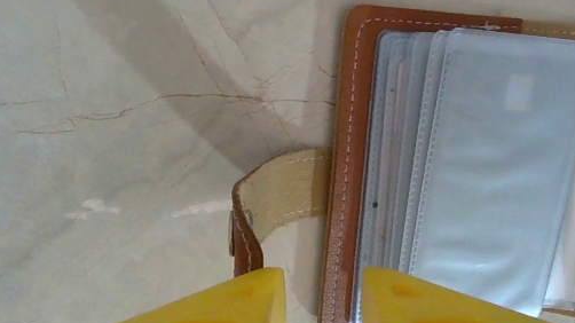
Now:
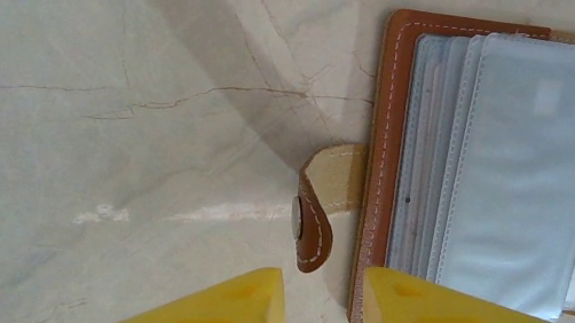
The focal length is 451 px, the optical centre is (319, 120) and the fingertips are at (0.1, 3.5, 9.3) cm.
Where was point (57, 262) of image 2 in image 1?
[4, 285]
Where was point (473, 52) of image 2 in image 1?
[437, 48]
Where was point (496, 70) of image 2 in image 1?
[462, 67]
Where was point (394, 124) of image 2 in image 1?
[357, 127]
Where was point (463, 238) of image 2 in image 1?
[433, 242]
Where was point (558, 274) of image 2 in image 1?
[536, 273]
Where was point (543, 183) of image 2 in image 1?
[517, 182]
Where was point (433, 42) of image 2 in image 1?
[395, 39]
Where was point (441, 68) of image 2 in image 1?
[405, 66]
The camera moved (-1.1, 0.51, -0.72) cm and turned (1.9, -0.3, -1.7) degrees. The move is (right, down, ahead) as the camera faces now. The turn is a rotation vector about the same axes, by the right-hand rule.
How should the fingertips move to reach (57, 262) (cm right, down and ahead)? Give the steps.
Match in image 1: (4, 285)
Lens distortion: small
With the camera's turn undone = (4, 285) rotated by (-1.9, 0.3, 1.7) degrees = (-1, 292)
Parallax in x = -1 - 57 = -58 px
Pixels from centre = -1 - 319 = -320 px
Depth = (focal length * move right - pixels from centre * move ahead) / parallax = (451 * (-1.1) - (-320) * (-0.72)) / (-58) = (-496.1 - 230.4) / (-58) = -726.5 / (-58) = 12.5 cm
Right of the camera ~ -7.4 cm
Down from the camera ~ 4.0 cm
Offset = (right, down, depth) - fingertips = (-7.4, 4.0, 12.5) - (0.1, 3.5, 9.3) = (-7.5, 0.5, 3.2) cm
Would the fingertips close on that exact spot? no
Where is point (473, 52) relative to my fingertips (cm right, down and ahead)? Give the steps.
Match in image 1: (437, 48)
Lens distortion: small
With the camera's turn undone = (437, 48) rotated by (-1.9, 0.3, 1.7) degrees = (441, 67)
Parallax in x = 441 - 473 = -32 px
Pixels from centre = 441 - 319 = 122 px
Depth = (focal length * move right - pixels from centre * move ahead) / parallax = (451 * (-1.1) - 122 * (-0.72)) / (-32) = (-496.1 - (-87.84)) / (-32) = -408.26 / (-32) = 12.8 cm
Right of the camera = (x - centre x) * depth / focal length = (473 - 319) * 12.8 / 451 = 4.4 cm
Down from the camera = (y - centre y) * depth / focal length = (52 - 120) * 12.8 / 451 = -1.9 cm
Offset = (right, down, depth) - fingertips = (4.4, -1.9, 12.8) - (0.1, 3.5, 9.3) = (4.3, -5.4, 3.5) cm
Would the fingertips close on that exact spot? no
